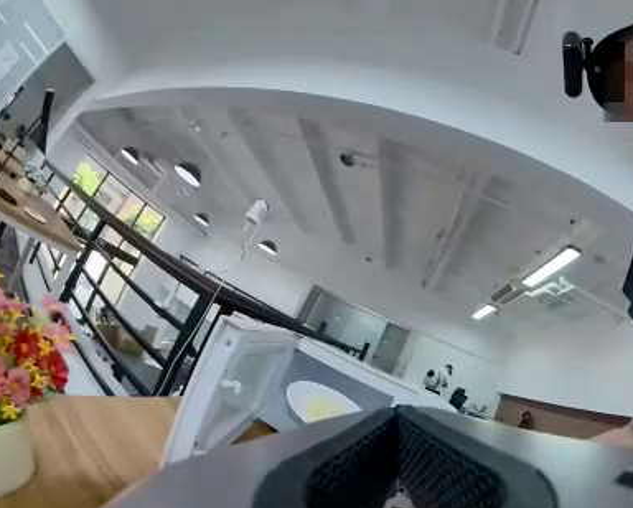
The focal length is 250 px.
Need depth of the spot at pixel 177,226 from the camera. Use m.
7.602 metres
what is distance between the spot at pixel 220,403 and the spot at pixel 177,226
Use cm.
842.9 centimetres
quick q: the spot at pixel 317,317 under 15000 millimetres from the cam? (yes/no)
yes
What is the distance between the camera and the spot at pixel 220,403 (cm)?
31.5 centimetres
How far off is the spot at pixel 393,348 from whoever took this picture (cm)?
550.3 centimetres
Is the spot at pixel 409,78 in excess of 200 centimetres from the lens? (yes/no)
no
